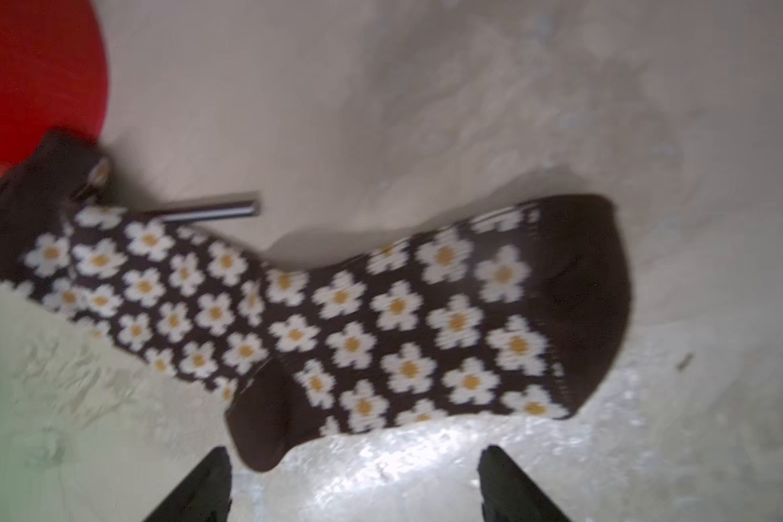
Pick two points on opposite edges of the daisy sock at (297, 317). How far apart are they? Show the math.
True span ≈ 27.8 cm
Endpoints: (4, 283), (615, 355)
Span in pixels = √((615 − 4)² + (355 − 283)²) = 615 px
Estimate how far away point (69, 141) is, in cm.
16.0
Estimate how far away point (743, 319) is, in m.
0.122
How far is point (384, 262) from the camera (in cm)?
14.5
